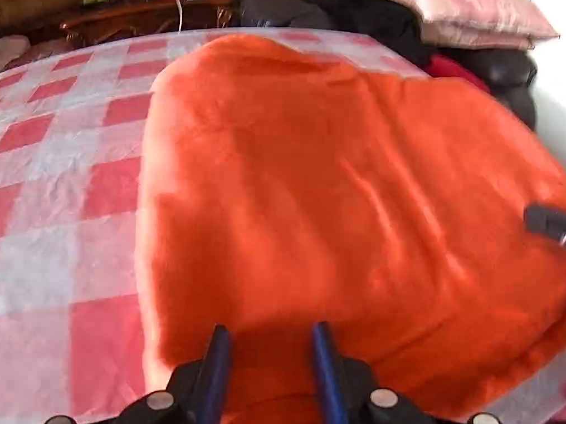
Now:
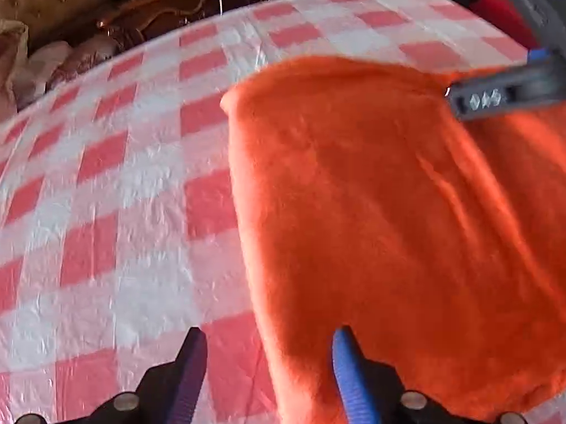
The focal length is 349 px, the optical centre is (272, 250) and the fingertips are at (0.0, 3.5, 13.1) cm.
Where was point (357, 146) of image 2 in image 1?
[278, 136]
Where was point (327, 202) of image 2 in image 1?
[236, 186]
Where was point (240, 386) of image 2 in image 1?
[104, 376]
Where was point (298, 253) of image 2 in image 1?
[196, 235]
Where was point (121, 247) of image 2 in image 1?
[15, 217]
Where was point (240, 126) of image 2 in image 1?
[159, 105]
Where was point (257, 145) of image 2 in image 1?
[172, 123]
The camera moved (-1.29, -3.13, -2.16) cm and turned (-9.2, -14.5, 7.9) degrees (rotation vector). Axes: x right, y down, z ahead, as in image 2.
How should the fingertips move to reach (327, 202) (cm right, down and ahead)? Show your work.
Match in image 1: (236, 186)
Lens distortion: small
With the camera's turn undone = (236, 186) rotated by (9.2, 14.5, -7.9) degrees = (312, 125)
Shift in y = 125 − 202 = -77 px
Pixels from centre = 125 − 250 = -125 px
Depth = (focal length × move down − pixels from centre × move ahead) ÷ shift = (349 × (-3.13) − (-125) × (-2.16)) ÷ (-77) = (-1092.37 − 270) ÷ (-77) = -1362.37 ÷ (-77) = 17.7 cm
Right of the camera = (x − centre x) × depth ÷ focal length = (327 − 272) × 17.7 ÷ 349 = 2.8 cm
Down from the camera = (y − centre y) × depth ÷ focal length = (202 − 250) × 17.7 ÷ 349 = -2.4 cm
From the fingertips = (right, down, depth) − fingertips = (2.8, -2.4, 17.7) − (0.0, 3.5, 13.1) = (2.8, -5.9, 4.6) cm
Between the fingers? no
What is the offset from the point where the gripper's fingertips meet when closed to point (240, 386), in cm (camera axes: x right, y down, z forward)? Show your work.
Match in image 1: (104, 376)
Lens distortion: too large to triangulate
Depth ≈ 16.7 cm
Right of the camera ≈ -1.6 cm
Down from the camera ≈ 6.9 cm
From the fingertips = (right, down, depth) − fingertips = (-1.6, 6.9, 16.7) − (0.0, 3.5, 13.1) = (-1.6, 3.4, 3.6) cm
Between the fingers? no
